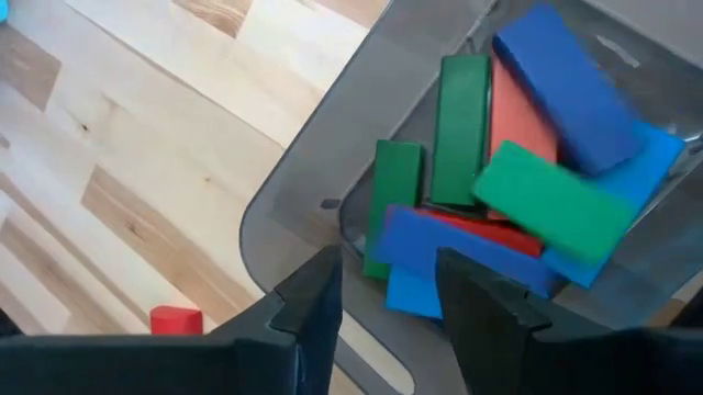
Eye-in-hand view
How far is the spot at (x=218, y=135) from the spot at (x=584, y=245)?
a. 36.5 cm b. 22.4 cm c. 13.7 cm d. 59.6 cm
b
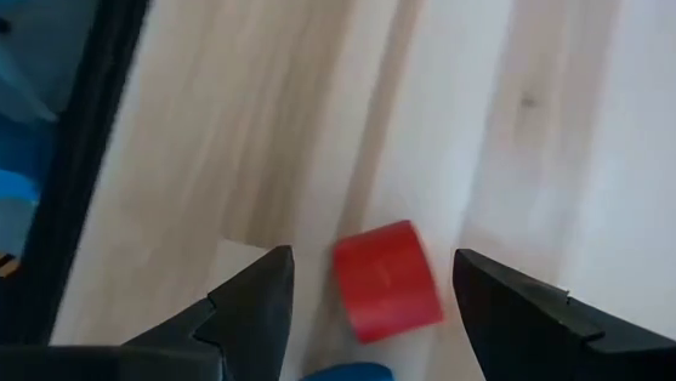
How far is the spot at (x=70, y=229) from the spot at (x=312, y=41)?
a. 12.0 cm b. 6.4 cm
a
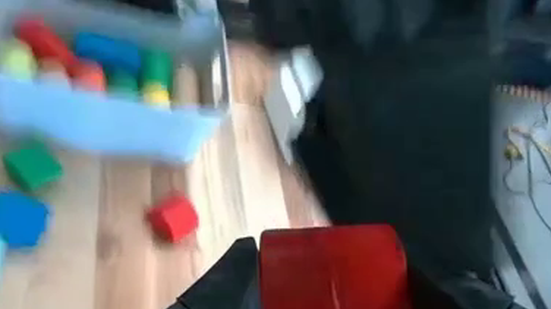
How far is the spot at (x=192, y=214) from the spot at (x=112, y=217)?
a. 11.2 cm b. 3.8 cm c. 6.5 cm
c
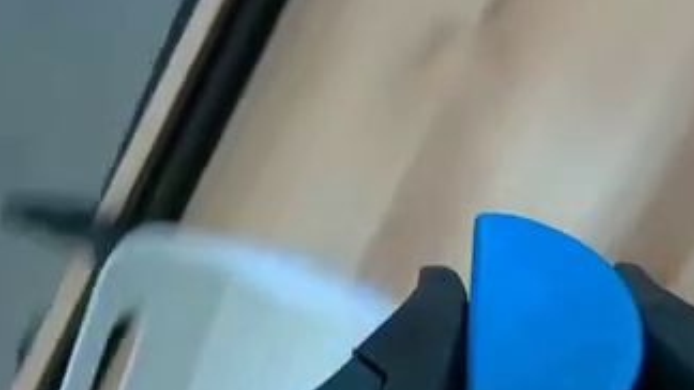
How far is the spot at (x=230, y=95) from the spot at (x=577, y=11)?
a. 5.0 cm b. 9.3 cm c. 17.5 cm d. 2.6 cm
c
